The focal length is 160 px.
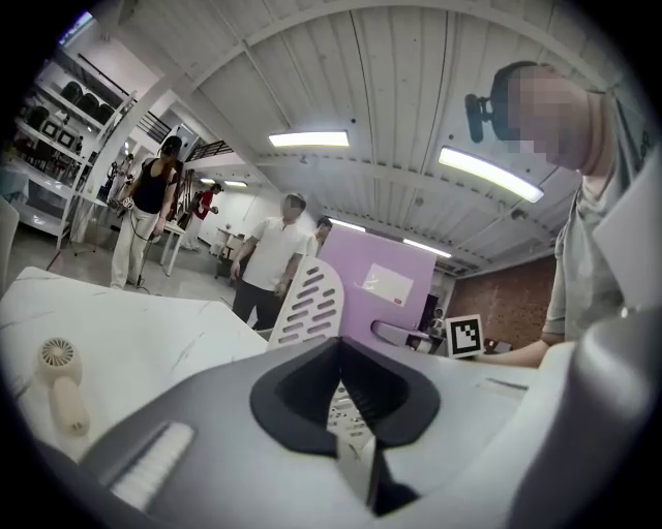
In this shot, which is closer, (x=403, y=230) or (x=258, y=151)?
(x=258, y=151)

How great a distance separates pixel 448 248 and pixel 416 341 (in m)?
4.325

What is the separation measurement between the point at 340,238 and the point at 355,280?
0.105m

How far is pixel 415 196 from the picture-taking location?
2481 mm

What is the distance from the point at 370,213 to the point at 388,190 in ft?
3.804

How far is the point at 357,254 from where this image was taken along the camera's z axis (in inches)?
13.02

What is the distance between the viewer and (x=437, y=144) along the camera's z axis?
1.374 meters

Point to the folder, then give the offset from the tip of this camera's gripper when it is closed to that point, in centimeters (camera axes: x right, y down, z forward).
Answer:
(390, 289), offset (10.0, 0.1, 18.1)

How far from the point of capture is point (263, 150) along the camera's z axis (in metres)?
2.722

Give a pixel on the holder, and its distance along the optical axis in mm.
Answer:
[311, 300], 278 mm

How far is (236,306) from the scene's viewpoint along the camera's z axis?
1200 mm

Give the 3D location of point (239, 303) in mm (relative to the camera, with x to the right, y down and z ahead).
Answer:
(-821, 357, 1198)

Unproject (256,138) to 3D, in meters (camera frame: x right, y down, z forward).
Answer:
(-1.555, -2.442, 2.404)

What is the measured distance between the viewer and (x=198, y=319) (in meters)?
0.388

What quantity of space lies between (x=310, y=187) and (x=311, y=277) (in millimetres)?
3936

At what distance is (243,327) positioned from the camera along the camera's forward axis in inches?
19.42

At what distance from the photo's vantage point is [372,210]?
3.615 m

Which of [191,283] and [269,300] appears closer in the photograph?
[269,300]

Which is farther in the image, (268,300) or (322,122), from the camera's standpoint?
(322,122)
